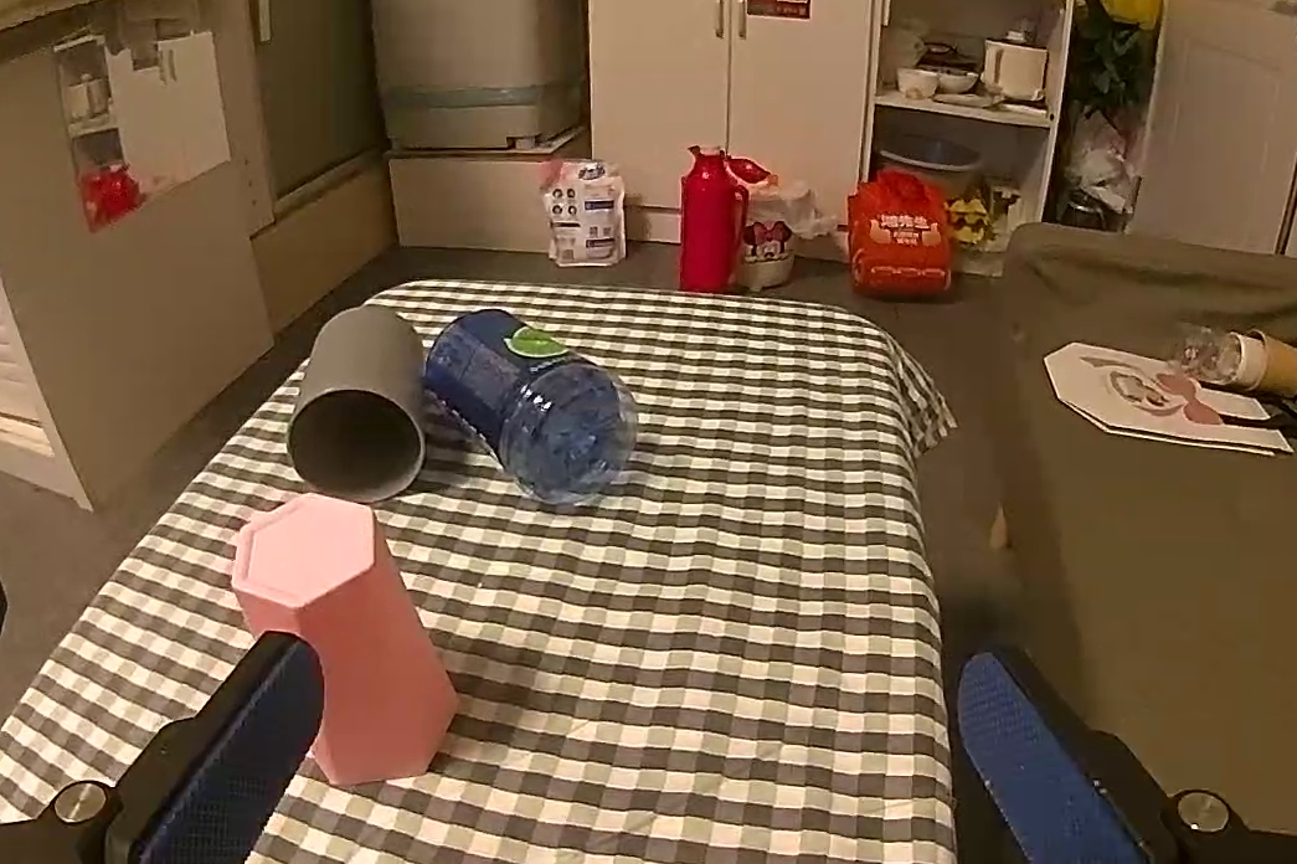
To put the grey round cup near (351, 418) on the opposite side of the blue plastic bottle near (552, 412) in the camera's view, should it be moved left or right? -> Right.
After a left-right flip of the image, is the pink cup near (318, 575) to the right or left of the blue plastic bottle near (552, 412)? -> Right.
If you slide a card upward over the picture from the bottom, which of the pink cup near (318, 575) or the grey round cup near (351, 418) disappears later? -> The grey round cup.
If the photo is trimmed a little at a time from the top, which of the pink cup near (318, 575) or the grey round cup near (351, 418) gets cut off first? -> The grey round cup.
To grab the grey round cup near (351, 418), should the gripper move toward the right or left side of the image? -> Left.
